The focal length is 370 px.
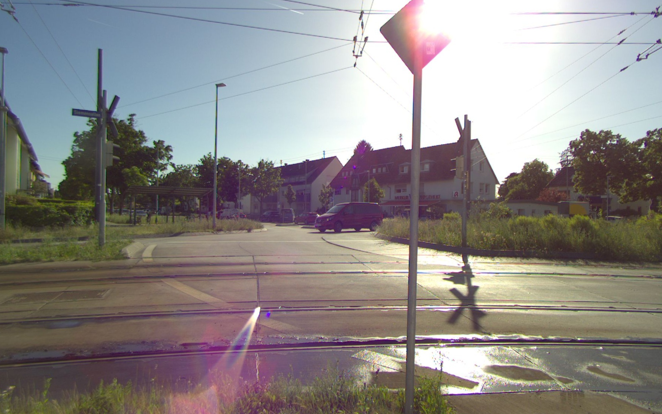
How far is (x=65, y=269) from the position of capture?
7859 millimetres

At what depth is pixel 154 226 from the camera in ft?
66.9

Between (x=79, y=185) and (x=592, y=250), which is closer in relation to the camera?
(x=592, y=250)

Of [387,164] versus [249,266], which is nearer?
[249,266]

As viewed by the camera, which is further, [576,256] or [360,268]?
[576,256]

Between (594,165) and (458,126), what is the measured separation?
127 ft

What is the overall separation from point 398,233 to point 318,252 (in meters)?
5.01

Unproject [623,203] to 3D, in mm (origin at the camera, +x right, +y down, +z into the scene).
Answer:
(49577, -579, 62961)

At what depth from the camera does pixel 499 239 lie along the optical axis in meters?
12.7

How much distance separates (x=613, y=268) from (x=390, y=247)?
232 inches

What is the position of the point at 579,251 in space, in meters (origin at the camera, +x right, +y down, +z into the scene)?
(7.78, 1.34, 11.64)

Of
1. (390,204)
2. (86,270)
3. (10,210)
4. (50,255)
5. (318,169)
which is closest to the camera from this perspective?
(86,270)

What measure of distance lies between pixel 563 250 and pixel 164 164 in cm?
4259

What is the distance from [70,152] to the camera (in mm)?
48594

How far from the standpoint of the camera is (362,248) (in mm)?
12204

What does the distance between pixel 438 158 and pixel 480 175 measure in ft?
19.6

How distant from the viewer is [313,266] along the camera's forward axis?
8.91 metres

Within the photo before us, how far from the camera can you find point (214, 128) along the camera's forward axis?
2240 centimetres

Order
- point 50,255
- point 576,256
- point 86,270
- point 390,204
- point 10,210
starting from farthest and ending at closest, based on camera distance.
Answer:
1. point 390,204
2. point 10,210
3. point 576,256
4. point 50,255
5. point 86,270

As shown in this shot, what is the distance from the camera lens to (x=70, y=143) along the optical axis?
49.3m

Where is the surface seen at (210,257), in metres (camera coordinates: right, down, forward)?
(-3.22, 1.30, 9.83)

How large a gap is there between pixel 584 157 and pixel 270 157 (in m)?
47.7

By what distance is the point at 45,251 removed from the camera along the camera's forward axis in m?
10.5
